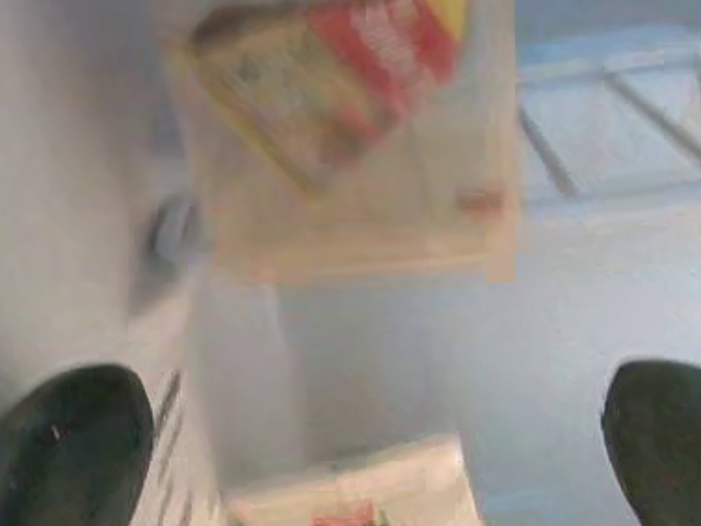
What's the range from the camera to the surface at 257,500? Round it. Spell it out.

twenty centimetres

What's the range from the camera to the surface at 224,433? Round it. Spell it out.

twenty centimetres

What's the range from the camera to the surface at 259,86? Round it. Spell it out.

twelve centimetres

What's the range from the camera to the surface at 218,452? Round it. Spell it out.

nineteen centimetres

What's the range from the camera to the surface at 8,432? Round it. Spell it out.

seven centimetres

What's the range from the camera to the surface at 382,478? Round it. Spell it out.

nineteen centimetres

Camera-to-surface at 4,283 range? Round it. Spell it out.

nine centimetres

